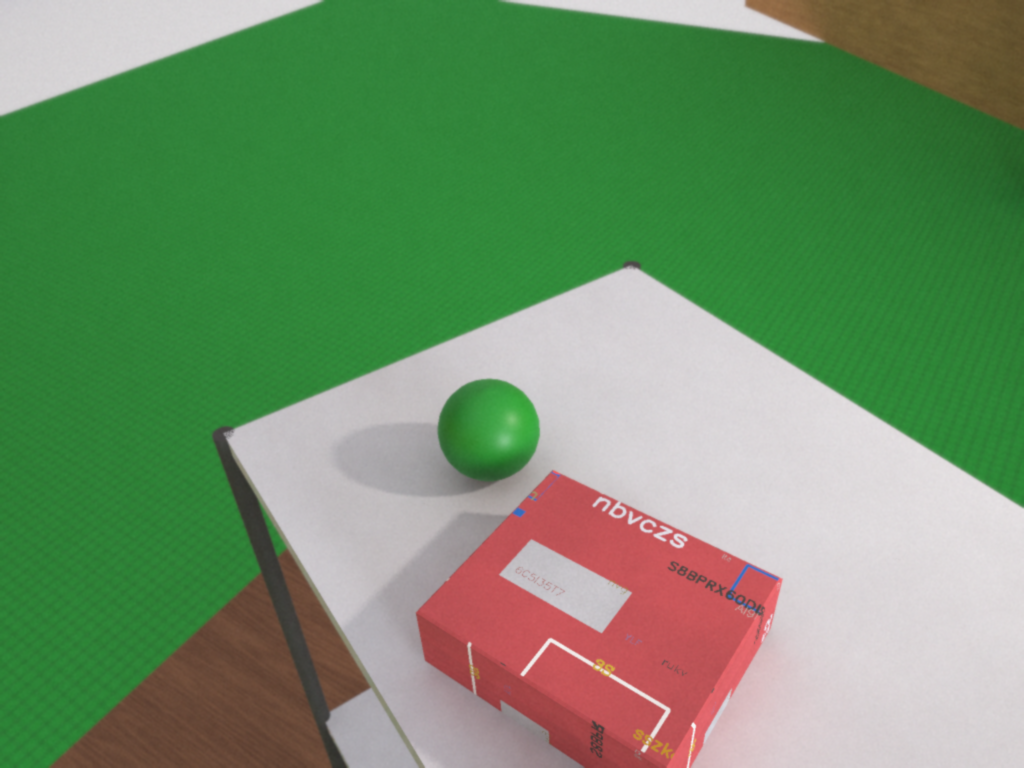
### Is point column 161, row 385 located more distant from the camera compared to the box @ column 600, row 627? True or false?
true

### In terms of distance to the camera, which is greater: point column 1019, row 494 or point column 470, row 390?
point column 1019, row 494

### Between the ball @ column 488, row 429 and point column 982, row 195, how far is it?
3.36 m

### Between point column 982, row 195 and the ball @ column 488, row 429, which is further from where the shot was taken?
point column 982, row 195

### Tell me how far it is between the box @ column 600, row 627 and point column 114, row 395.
2.43 m

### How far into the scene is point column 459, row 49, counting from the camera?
4.74 m

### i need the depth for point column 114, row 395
2.38 m

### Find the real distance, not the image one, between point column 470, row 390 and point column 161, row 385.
2.32 m

